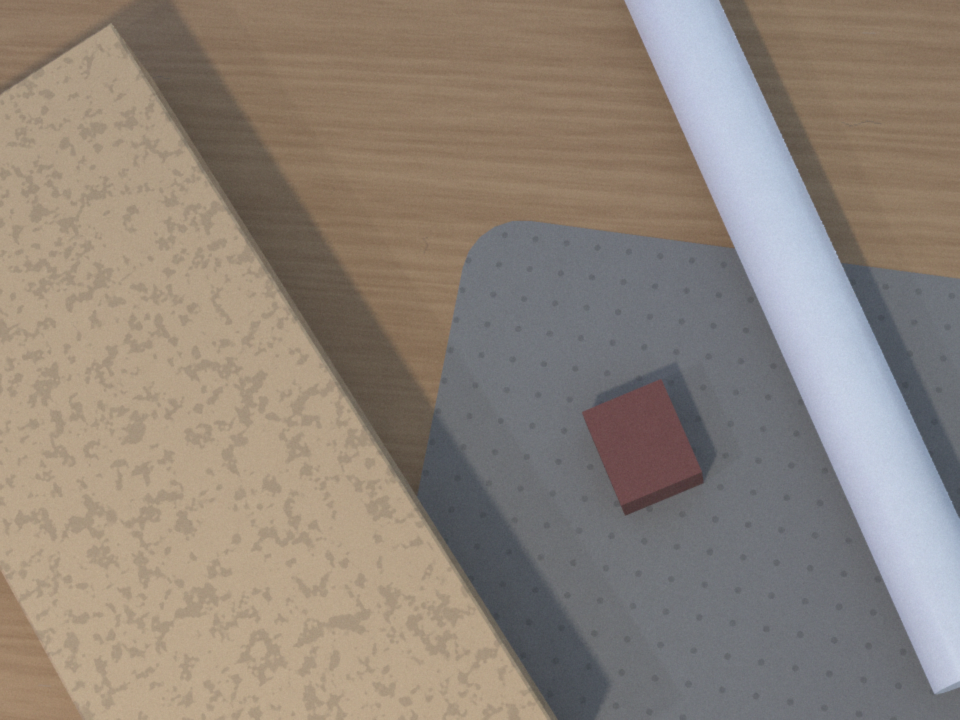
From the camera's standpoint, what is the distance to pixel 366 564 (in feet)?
1.706

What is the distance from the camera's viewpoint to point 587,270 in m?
0.577

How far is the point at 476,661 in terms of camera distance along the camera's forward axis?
50.9cm

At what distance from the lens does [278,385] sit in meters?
0.537

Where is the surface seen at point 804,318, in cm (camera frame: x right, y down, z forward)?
(8.8, -1.1, 53.9)

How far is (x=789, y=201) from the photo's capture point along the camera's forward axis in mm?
548

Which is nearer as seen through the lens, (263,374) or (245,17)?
(263,374)

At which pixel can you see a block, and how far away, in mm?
[643, 447], 545 mm

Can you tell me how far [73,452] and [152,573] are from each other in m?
0.041

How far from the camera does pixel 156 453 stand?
53.6 cm

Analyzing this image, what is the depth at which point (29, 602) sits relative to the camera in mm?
530

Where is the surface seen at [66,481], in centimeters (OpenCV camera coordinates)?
(-11.1, 3.3, 53.8)

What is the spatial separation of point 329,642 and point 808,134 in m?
0.203

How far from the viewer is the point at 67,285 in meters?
0.553

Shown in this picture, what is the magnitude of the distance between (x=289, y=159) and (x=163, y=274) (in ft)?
0.225

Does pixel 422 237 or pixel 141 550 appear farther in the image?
pixel 422 237

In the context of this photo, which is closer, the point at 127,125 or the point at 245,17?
the point at 127,125
